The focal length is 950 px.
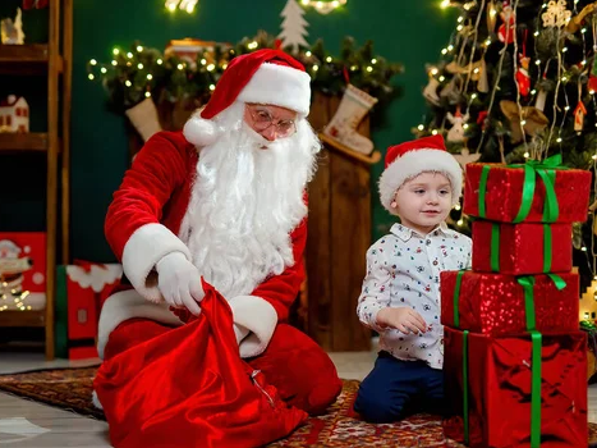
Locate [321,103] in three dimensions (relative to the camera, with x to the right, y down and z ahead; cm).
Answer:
(10, -53, 416)

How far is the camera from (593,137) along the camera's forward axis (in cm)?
351

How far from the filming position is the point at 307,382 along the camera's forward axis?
2556 mm

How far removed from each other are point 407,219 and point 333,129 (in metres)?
1.57

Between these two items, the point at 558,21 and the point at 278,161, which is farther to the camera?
the point at 558,21

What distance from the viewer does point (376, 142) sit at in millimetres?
4499

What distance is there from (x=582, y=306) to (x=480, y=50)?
114cm

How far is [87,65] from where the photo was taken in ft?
14.5

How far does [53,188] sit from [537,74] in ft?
6.59

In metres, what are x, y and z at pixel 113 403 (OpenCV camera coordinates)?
(-0.43, 0.42, 2.19)

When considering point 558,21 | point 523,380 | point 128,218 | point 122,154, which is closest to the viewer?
point 523,380

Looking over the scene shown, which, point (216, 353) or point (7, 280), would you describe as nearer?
point (216, 353)

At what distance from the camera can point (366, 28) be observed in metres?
4.52

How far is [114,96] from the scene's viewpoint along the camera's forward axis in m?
4.23

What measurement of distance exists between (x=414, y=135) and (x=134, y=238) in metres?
2.30

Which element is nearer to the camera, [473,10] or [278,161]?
[278,161]

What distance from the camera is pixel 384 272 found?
2576mm

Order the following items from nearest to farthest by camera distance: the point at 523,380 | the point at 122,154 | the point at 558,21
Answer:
the point at 523,380
the point at 558,21
the point at 122,154

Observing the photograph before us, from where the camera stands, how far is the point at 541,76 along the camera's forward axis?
3.71 m

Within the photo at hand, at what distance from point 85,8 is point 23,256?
1.25 metres

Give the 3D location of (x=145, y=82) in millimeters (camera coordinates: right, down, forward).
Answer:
(-658, -606, 4061)

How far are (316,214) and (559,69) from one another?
1203 millimetres

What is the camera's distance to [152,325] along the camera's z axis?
98.4 inches
